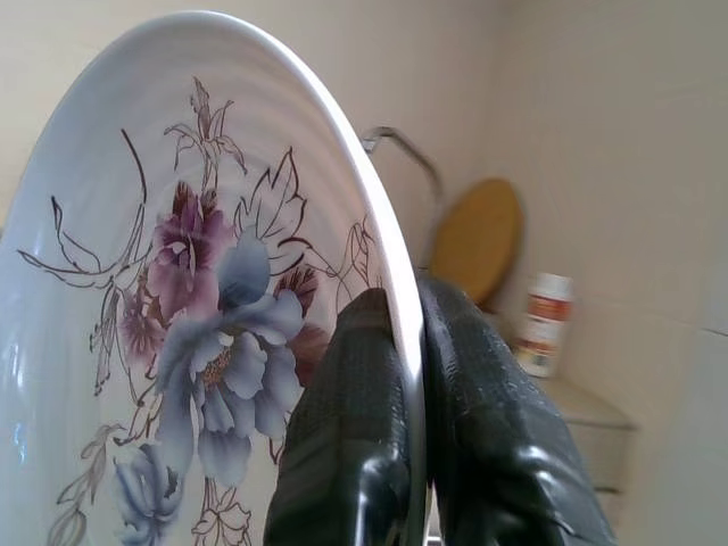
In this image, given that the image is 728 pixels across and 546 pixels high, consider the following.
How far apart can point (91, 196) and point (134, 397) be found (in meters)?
0.073

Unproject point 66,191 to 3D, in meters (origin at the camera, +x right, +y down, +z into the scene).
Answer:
(-0.107, -0.027, 0.165)

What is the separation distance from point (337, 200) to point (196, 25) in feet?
0.185

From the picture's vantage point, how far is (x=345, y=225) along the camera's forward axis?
11.0 centimetres

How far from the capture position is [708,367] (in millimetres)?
434

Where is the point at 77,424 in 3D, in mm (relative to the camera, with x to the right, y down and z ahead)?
(-104, 57, 166)

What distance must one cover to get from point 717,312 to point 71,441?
0.521 metres

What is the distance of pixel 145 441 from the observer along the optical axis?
0.150 metres

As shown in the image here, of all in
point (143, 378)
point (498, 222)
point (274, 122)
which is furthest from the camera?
point (498, 222)

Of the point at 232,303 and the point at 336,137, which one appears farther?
the point at 232,303

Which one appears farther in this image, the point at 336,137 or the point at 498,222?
the point at 498,222

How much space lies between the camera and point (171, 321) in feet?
0.490

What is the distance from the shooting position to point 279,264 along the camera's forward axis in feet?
0.421

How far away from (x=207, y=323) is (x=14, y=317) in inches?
3.52

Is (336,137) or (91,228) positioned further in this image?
(91,228)

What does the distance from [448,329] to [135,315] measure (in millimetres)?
130

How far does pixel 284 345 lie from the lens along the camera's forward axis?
0.124 m

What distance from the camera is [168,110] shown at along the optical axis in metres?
0.142

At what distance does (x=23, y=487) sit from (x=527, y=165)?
0.806m

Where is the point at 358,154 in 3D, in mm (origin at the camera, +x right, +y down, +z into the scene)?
(-1, -20, 80)

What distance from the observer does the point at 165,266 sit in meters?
0.154

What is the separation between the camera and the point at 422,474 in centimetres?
6.6

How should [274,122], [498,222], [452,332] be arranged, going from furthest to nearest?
[498,222], [274,122], [452,332]
